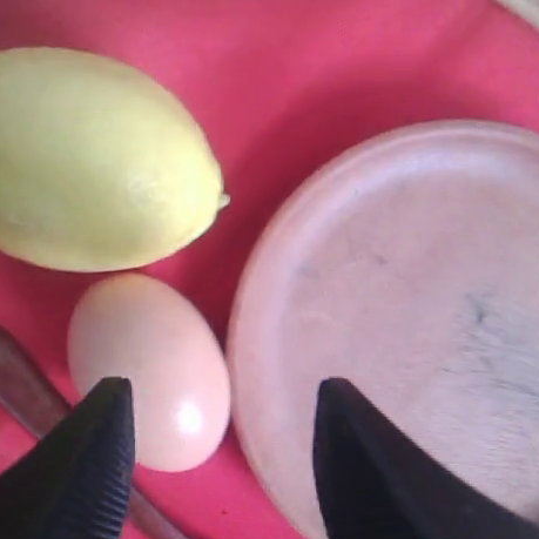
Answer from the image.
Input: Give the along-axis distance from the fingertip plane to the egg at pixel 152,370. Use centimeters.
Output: That'd be 2.7cm.
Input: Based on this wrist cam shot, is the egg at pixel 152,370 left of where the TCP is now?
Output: yes
